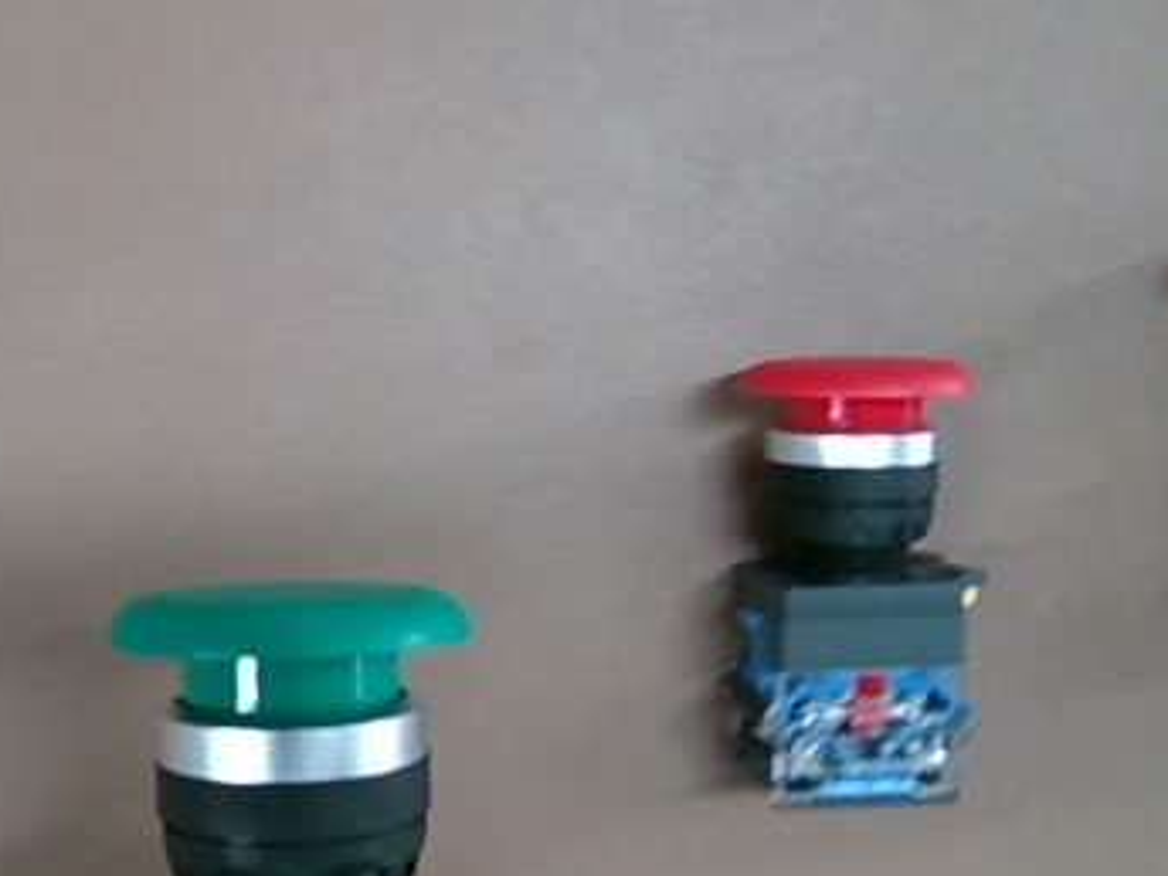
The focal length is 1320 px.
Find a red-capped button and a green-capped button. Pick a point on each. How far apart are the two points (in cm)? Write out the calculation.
Red-capped button: pixel (833, 392), depth: about 21.7 cm
Green-capped button: pixel (273, 653), depth: about 13.1 cm
Difference in the image plane: about 9.2 cm
Depth difference = 21.7 - 13.1 = 8.6 cm
Distance = sqrt(difference in the image plane^2 + depth difference^2) = sqrt(9.2^2 + 8.6^2) = 12.6 cm
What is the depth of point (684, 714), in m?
0.25
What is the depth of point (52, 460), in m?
0.24
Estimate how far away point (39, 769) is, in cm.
25.0
